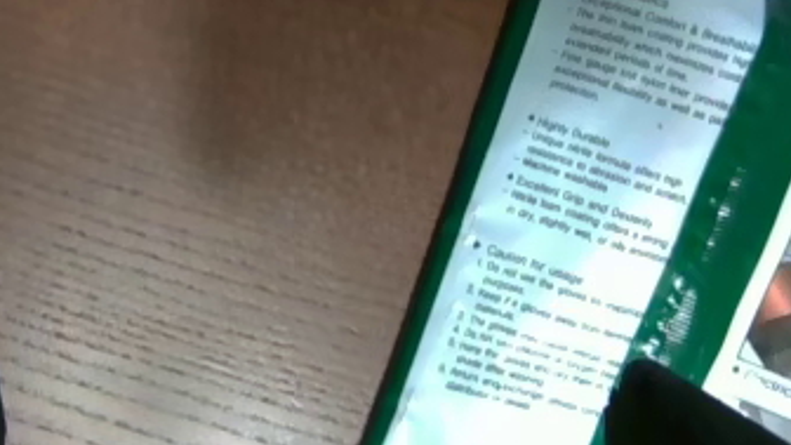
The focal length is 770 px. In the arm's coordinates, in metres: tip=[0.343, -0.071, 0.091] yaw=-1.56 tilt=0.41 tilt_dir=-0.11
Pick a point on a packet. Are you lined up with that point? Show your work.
Packet: at (747, 184)
Spot straight below the gripper: (276, 240)
Gap right in the image ≈ 0.110 m
Gap up in the image ≈ 0.017 m
Image right, in the arm's axes = (cos(yaw), sin(yaw)) = (cos(-1.56), sin(-1.56)) = (0.011, -1.000)
Image up, in the arm's axes = (-sin(yaw), cos(yaw)) = (1.000, 0.011)
Move = gap right × image right + gap up × image up = 0.110 × (0.011, -1.000) + 0.017 × (1.000, 0.011) = (0.018, -0.110) m
Target = tip + move = (0.343, -0.071) + (0.018, -0.110) = (0.361, -0.181) m
Length of the move = √(0.018² + (-0.110)²) = 0.111 m
Lined up (within 0.02 m)? 0.111 ≥ 0.02, so no
